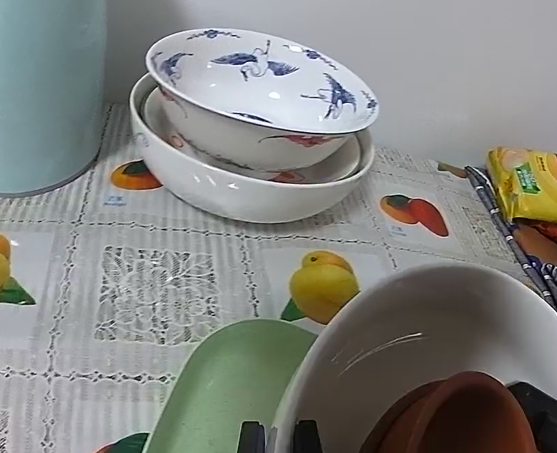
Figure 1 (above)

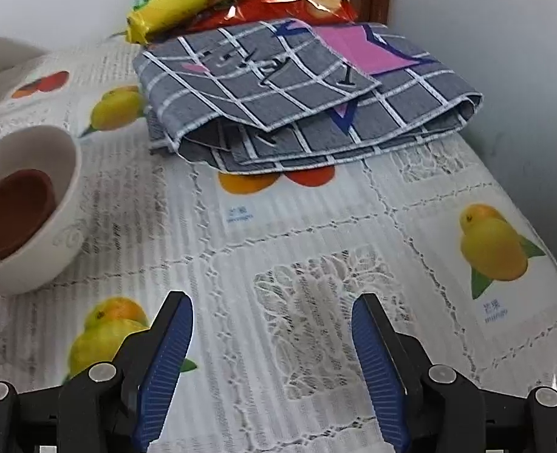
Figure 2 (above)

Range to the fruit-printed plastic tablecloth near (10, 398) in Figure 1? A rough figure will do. It's about 7 in away.
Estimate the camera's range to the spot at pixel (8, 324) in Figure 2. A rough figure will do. I'd estimate 8 in.
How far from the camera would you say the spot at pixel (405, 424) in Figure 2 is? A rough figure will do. Close to 3 in.
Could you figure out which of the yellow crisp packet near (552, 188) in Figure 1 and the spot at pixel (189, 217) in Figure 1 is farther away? The yellow crisp packet near (552, 188) in Figure 1 is deeper.
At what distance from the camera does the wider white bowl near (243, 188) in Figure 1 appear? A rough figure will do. Depth: 10 in.
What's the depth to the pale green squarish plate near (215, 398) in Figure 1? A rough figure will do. 8 in from the camera.
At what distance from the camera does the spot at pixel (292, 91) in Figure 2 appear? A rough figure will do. Somewhere near 11 in.
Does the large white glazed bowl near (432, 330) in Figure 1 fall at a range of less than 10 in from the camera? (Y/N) Y
